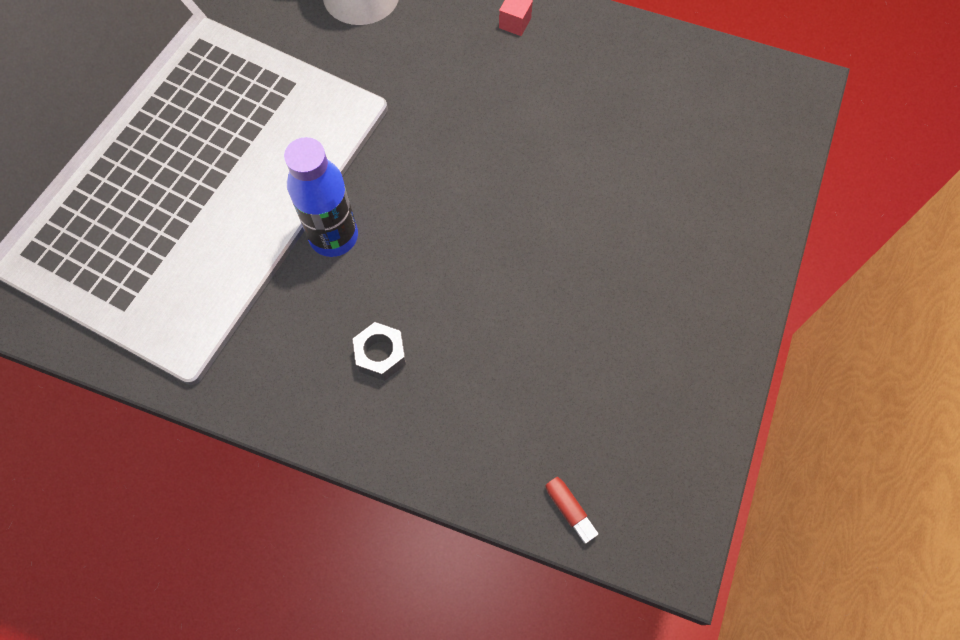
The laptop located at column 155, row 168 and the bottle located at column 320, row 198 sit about 8.0 inches from each other.
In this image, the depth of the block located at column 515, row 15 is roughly 30.6 inches.
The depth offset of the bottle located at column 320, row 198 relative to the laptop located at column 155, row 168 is -4.1 inches.
